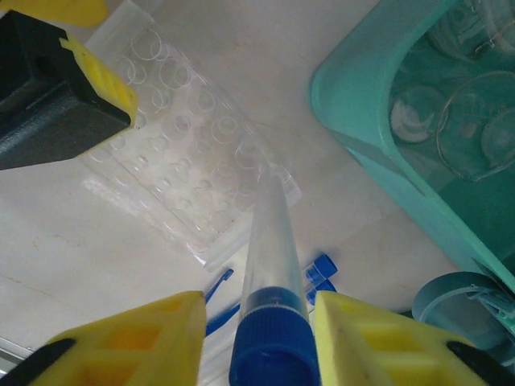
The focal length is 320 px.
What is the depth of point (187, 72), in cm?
18.9
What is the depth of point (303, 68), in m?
0.19
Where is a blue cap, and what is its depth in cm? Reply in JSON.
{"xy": [274, 351], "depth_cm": 6.9}
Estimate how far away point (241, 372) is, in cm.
6.9
